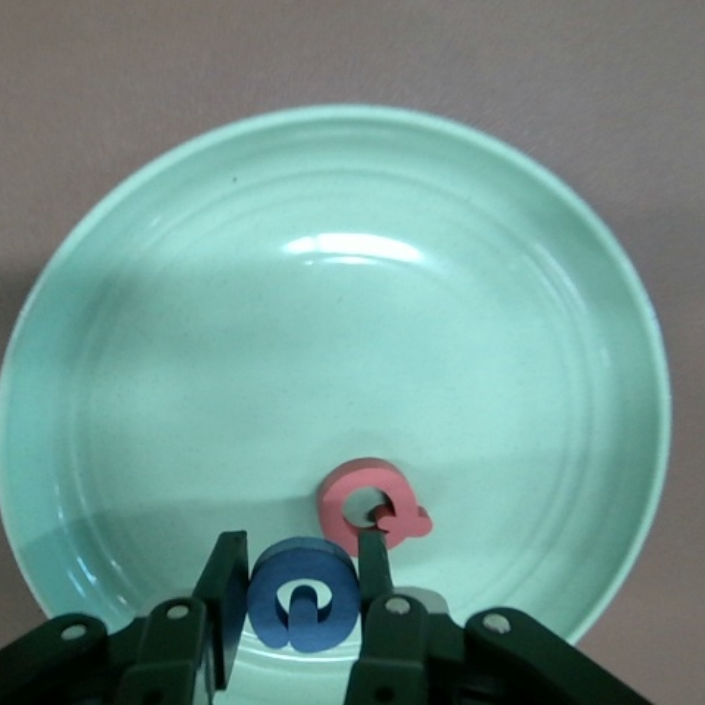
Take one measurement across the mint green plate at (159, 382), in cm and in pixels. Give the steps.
Physical size ~ 18.8 cm
Edge pixels: (5, 361), (667, 381)
Apparent size = sqrt((667 - 5)**2 + (381 - 361)**2) = 662 px
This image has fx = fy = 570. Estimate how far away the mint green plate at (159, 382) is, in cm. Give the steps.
Depth = focal length * physical size / apparent size = 570 * 18.8 / 662 = 16.2 cm
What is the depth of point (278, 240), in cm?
17.0
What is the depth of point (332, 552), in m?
0.147
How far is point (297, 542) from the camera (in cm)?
15.0
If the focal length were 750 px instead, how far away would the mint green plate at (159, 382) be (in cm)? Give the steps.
Depth = focal length * physical size / apparent size = 750 * 18.8 / 662 = 21.3 cm
